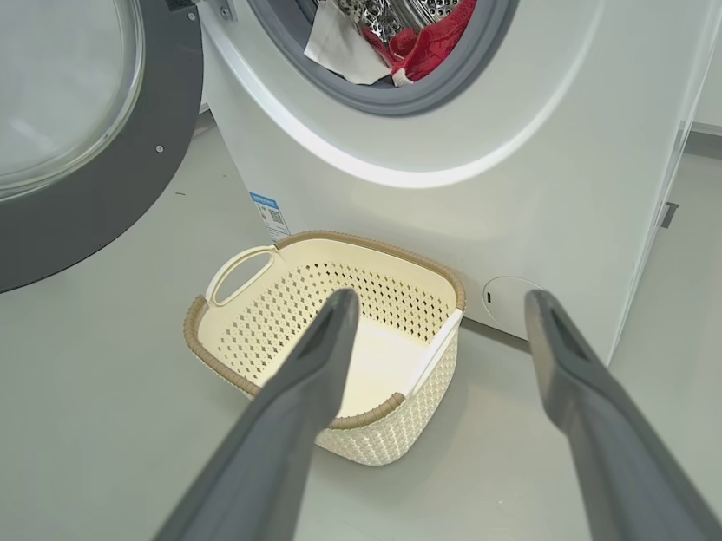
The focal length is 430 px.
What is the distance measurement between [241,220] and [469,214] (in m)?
0.609

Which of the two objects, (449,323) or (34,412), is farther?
(34,412)

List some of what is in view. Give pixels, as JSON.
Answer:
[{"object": "clothes", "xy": [424, 42]}]

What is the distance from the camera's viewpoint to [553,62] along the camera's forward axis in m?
0.319

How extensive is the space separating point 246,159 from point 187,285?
0.271m

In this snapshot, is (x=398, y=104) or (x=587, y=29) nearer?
(x=587, y=29)

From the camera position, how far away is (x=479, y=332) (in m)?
0.555

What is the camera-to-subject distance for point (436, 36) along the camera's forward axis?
0.425 metres

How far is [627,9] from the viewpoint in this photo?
0.261 m

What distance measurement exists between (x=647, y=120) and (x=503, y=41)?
131 millimetres

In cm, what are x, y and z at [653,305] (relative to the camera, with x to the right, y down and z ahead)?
(39.2, 4.6, 51.6)

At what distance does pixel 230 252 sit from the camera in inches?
32.98

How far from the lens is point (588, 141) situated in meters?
0.321

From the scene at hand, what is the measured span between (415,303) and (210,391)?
29.2 centimetres

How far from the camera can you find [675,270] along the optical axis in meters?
0.555

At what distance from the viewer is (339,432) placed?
1.210 ft

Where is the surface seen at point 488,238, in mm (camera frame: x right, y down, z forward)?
(136, -35, 441)
